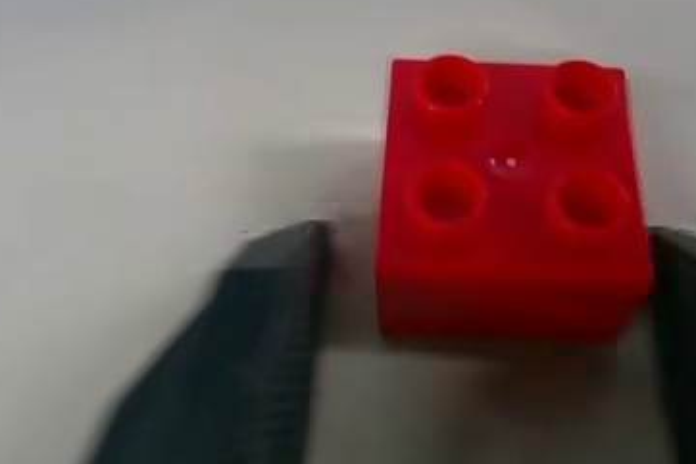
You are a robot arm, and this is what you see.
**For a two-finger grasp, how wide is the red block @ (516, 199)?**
0.031m

